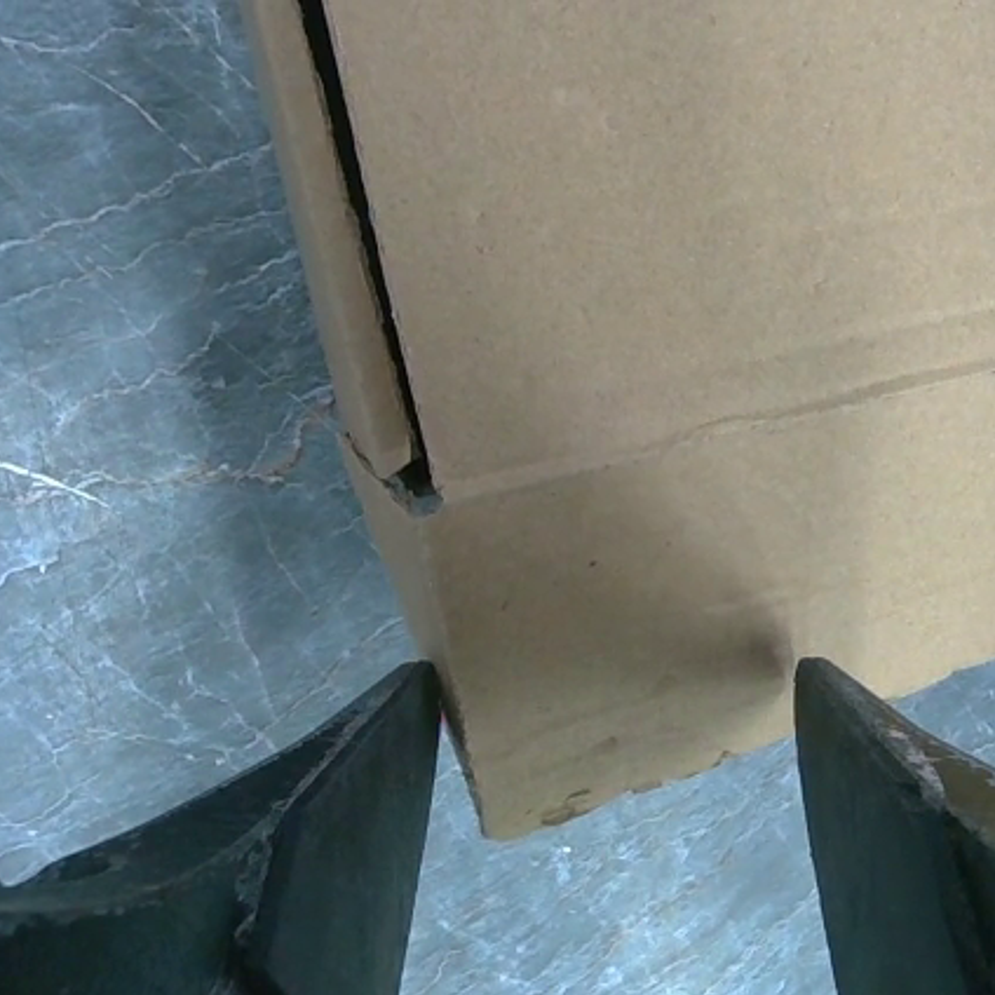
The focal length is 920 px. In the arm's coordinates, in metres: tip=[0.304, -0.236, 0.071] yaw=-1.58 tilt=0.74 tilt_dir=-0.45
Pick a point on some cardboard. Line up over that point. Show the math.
Cardboard: at (878, 339)
Where the gripper would land: (605, 679)
Offset right in the image ≈ 0.038 m
Offset up in the image ≈ 0.054 m
Image right, in the arm's axes = (cos(yaw), sin(yaw)) = (cos(-1.58), sin(-1.58)) = (-0.009, -1.000)
Image up, in the arm's axes = (-sin(yaw), cos(yaw)) = (1.000, -0.009)
Move = offset right * image right + offset up * image up = 0.038 * (-0.009, -1.000) + 0.054 * (1.000, -0.009) = (0.054, -0.038) m
Goal = tip + move = (0.304, -0.236) + (0.054, -0.038) = (0.358, -0.274) m
Length of the move = sqrt(0.054^2 + (-0.038)^2) = 0.066 m
Lined up to begin with (within 0.02 m)? 0.066 >= 0.02, so no
